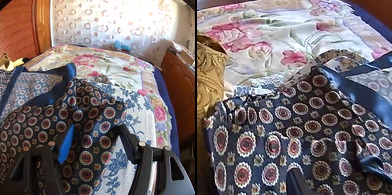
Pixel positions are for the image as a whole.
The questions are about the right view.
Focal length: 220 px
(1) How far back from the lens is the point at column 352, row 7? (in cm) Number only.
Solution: 127.3
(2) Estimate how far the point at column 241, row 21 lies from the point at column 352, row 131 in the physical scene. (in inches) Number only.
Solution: 35.0
